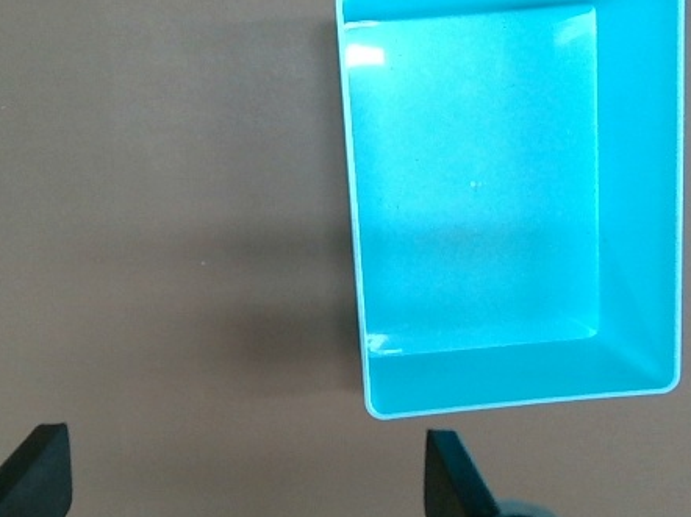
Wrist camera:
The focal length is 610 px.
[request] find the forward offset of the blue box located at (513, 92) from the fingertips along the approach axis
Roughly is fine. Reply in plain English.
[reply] The blue box located at (513, 92) lies ahead of the gripper tips, along the gripper axis, by 37 cm.
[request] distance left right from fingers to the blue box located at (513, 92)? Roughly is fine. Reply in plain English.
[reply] The left/right displacement of the blue box located at (513, 92) relative to the tool tip is 21 cm right.
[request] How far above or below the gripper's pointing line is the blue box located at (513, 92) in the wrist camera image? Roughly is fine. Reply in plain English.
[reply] According to the wrist camera, the blue box located at (513, 92) sits relative to the claw's center line at 13 cm up.
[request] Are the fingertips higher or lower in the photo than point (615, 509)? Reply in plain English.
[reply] In the photo, the fingertips appear higher than point (615, 509).
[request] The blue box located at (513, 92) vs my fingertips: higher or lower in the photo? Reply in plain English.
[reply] In the photo, the blue box located at (513, 92) appears higher than the fingertips.
